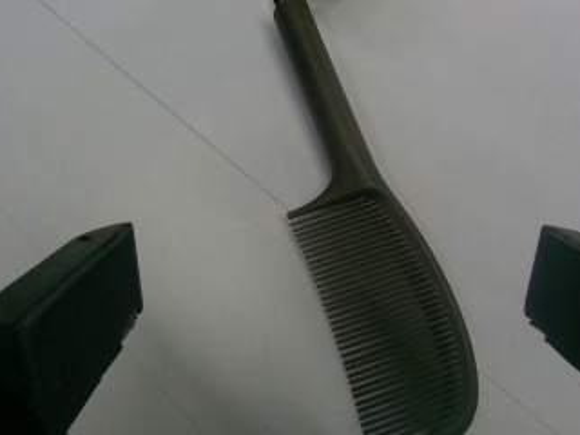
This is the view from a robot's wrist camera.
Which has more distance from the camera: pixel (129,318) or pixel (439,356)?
Pixel (439,356)

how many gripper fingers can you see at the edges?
there are two gripper fingers, one on each side.

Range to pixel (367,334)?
16.3 centimeters

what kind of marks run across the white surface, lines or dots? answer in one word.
lines

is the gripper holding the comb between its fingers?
no, the comb is just lying on the white surface.

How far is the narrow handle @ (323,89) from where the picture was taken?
18.9 centimeters

